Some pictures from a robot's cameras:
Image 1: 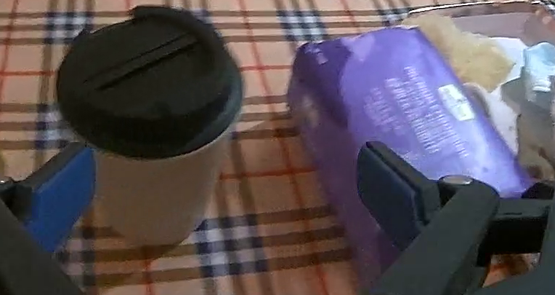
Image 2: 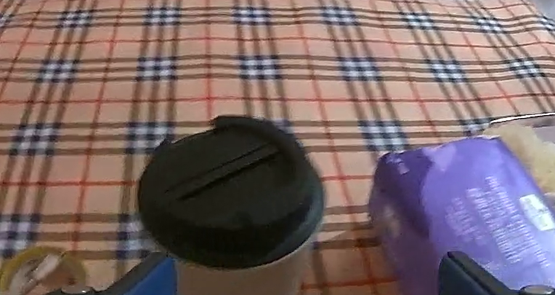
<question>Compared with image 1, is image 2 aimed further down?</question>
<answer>no</answer>
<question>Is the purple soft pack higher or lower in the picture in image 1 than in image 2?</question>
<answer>higher</answer>
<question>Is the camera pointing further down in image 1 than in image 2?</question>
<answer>yes</answer>
